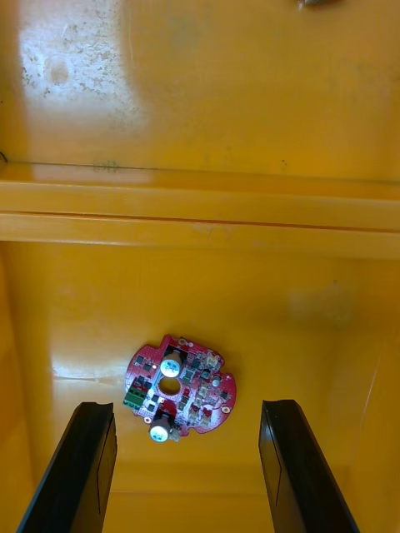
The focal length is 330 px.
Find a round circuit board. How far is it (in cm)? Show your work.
Pixel: (201, 392)
Edge pixels: (145, 345), (212, 430)
Size in the image = √((212 - 145)² + (430 - 345)²) = 108 px
Actual size ≈ 9.3 cm
Depth = focal length · actual size / size in the image = 330 · 9.3 / 108 = 28.4 cm
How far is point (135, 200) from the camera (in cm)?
16.4
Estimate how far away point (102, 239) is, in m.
0.17
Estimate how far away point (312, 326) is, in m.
0.26
